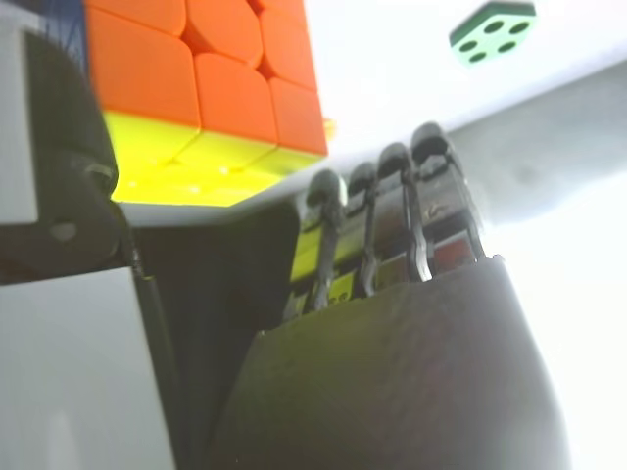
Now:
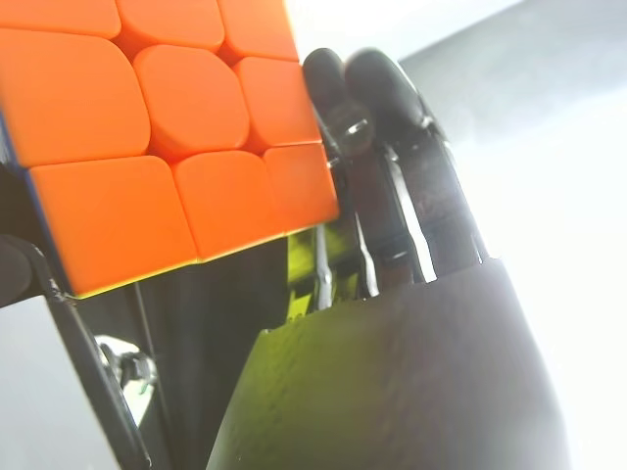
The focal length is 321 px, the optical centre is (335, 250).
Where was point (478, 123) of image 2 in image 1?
[496, 199]
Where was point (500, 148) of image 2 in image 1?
[518, 220]
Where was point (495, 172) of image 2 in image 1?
[515, 242]
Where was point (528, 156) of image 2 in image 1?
[545, 228]
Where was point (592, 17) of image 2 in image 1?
[592, 113]
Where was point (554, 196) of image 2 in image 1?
[574, 264]
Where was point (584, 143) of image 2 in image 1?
[596, 218]
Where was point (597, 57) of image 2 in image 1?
[600, 146]
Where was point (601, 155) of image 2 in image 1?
[613, 228]
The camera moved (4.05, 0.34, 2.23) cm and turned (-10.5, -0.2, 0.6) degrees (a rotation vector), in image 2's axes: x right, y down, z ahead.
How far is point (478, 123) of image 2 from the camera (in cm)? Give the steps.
In image 1: (496, 199)
Lens distortion: small
With the camera's turn undone = (496, 199) rotated by (10.5, 0.2, -0.6) degrees = (504, 134)
Disparity in x = 504 - 478 = 26 px
Pixels from centre = 504 - 335 = 169 px
Depth = (focal length * move right - pixels from centre * move ahead) / disparity = (321 * 4.05 - 169 * 2.23) / 26 = (1300.05 - 376.87) / 26 = 923.18 / 26 = 35.5 cm
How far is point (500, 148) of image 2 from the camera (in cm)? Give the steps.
In image 1: (518, 220)
Lens distortion: small
With the camera's turn undone = (518, 220) rotated by (10.5, 0.2, -0.6) degrees = (525, 157)
Disparity in x = 525 - 500 = 25 px
Pixels from centre = 525 - 335 = 190 px
Depth = (focal length * move right - pixels from centre * move ahead) / disparity = (321 * 4.05 - 190 * 2.23) / 25 = (1300.05 - 423.7) / 25 = 876.35 / 25 = 35.1 cm
